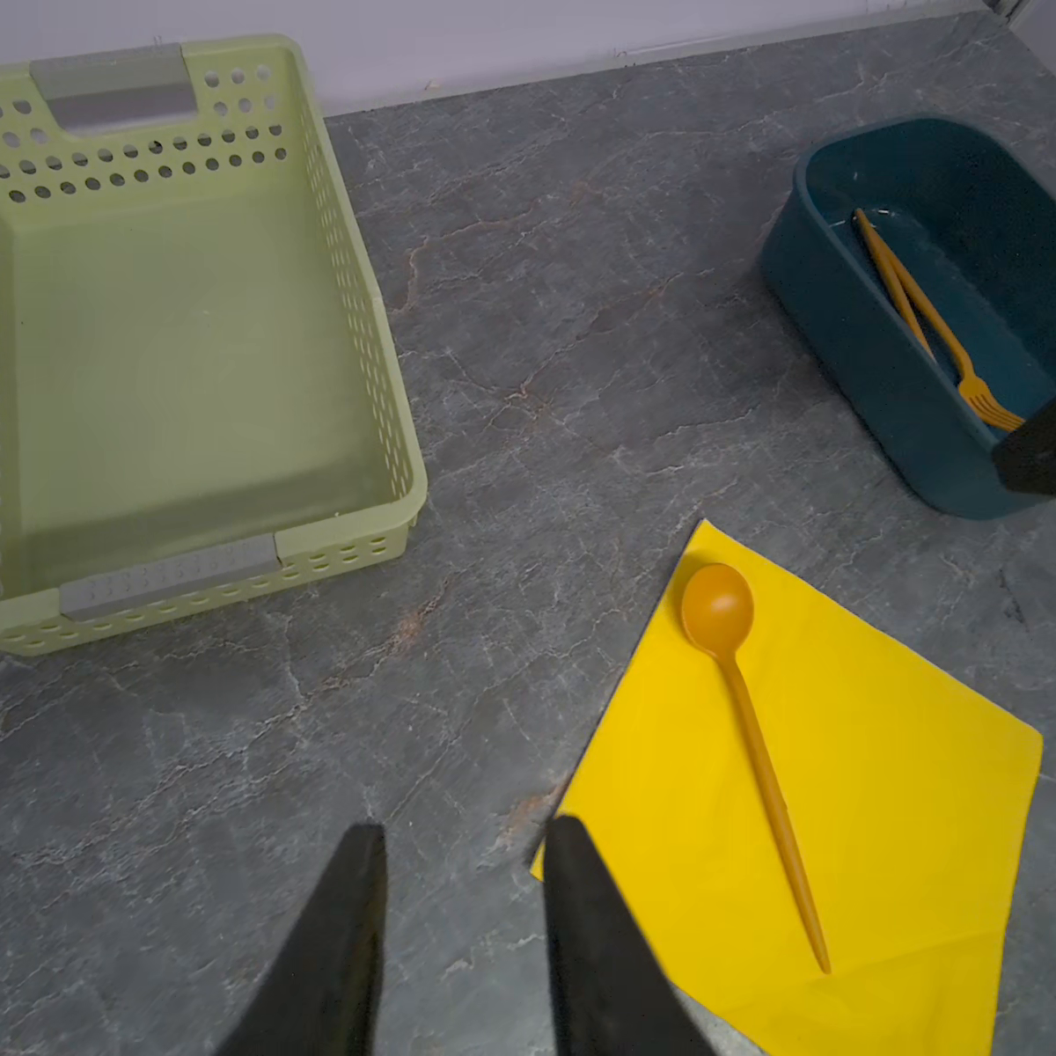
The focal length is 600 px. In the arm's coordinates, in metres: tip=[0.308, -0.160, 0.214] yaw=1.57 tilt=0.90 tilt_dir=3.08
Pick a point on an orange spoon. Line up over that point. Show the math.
Orange spoon: at (716, 610)
Going straight down, the gripper lands at: (417, 834)
Gap right in the image ≈ 0.152 m
Gap up in the image ≈ 0.096 m
Image right, in the arm's axes = (cos(yaw), sin(yaw)) = (cos(1.57), sin(1.57)) = (0.001, 1.000)
Image up, in the arm's axes = (-sin(yaw), cos(yaw)) = (-1.000, 0.001)
Move = gap right * image right + gap up * image up = 0.152 * (0.001, 1.000) + 0.096 * (-1.000, 0.001) = (-0.096, 0.152) m
New position = tip + move = (0.308, -0.160) + (-0.096, 0.152) = (0.212, -0.008) m
Distance to move = sqrt((-0.096)^2 + 0.152^2) = 0.180 m
Lined up before moving (within 0.02 m)? 0.180 >= 0.02, so no
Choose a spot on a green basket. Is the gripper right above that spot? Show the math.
Green basket: at (147, 449)
Going straight down, the gripper lands at: (417, 834)
Gap right in the image ≈ -0.155 m
Gap up in the image ≈ 0.183 m
Image right, in the arm's axes = (cos(yaw), sin(yaw)) = (cos(1.57), sin(1.57)) = (0.001, 1.000)
Image up, in the arm's axes = (-sin(yaw), cos(yaw)) = (-1.000, 0.001)
Move = gap right * image right + gap up * image up = -0.155 * (0.001, 1.000) + 0.183 * (-1.000, 0.001) = (-0.183, -0.155) m
New position = tip + move = (0.308, -0.160) + (-0.183, -0.155) = (0.125, -0.315) m
Distance to move = sqrt((-0.183)^2 + (-0.155)^2) = 0.240 m
Lined up (within 0.02 m)? 0.240 >= 0.02, so no
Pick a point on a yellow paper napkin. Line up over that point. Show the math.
Yellow paper napkin: at (904, 764)
Going straight down, the gripper lands at: (417, 834)
Gap right in the image ≈ 0.247 m
Gap up in the image ≈ 0.027 m
Image right, in the arm's axes = (cos(yaw), sin(yaw)) = (cos(1.57), sin(1.57)) = (0.001, 1.000)
Image up, in the arm's axes = (-sin(yaw), cos(yaw)) = (-1.000, 0.001)
Move = gap right * image right + gap up * image up = 0.247 * (0.001, 1.000) + 0.027 * (-1.000, 0.001) = (-0.027, 0.247) m
New position = tip + move = (0.308, -0.160) + (-0.027, 0.247) = (0.281, 0.087) m
Distance to move = sqrt((-0.027)^2 + 0.247^2) = 0.248 m
Lined up before moving (within 0.02 m)? 0.248 >= 0.02, so no
